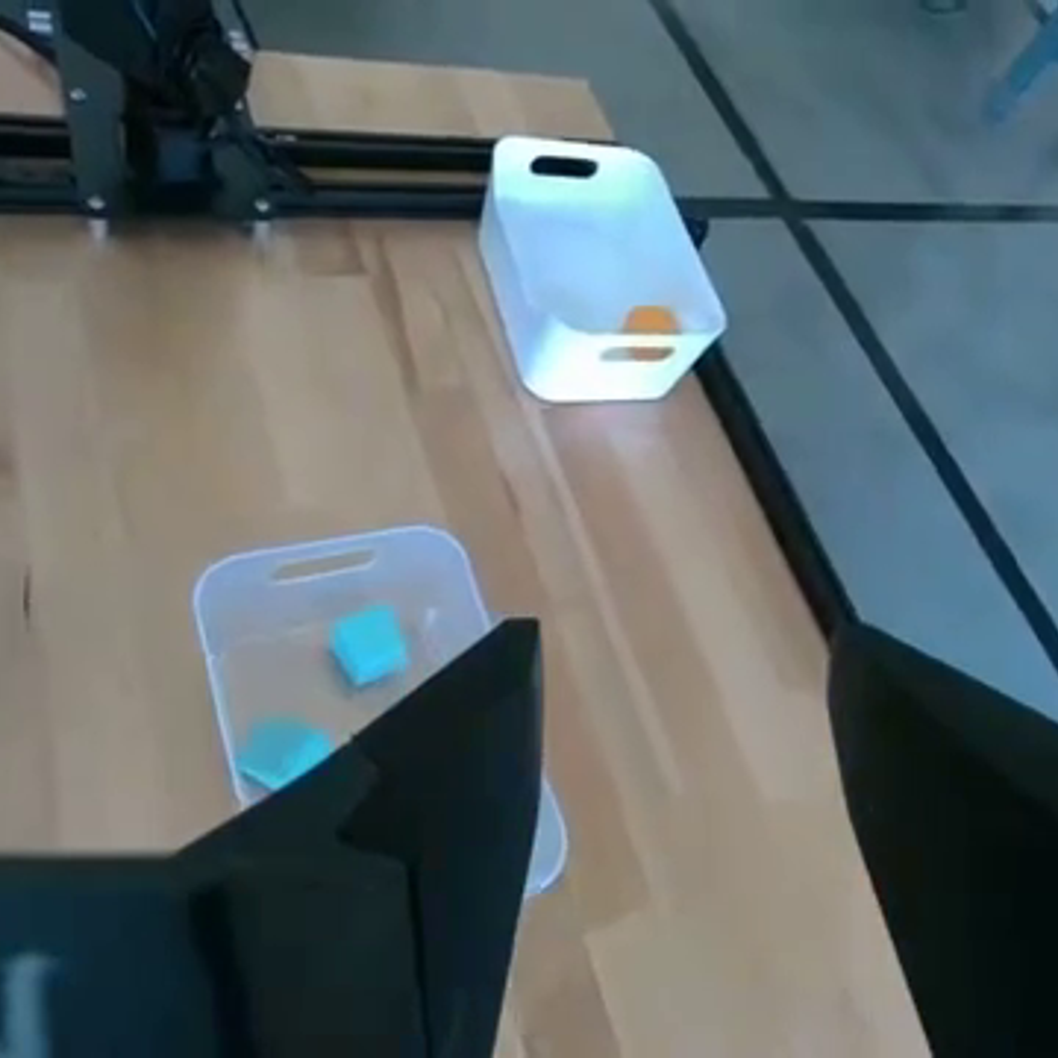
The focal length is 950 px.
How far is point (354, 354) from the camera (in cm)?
65.6
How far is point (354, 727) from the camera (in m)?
0.524
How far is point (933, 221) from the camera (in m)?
2.709
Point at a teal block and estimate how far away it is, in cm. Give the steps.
Pixel: (368, 636)
Opposite edges: (336, 660), (400, 632)
Apparent size = √((400 − 336)² + (660 − 632)²) = 70 px
Physical size ≈ 3.8 cm
Depth = focal length × physical size ÷ apparent size = 950 × 3.8 ÷ 70 = 51.6 cm
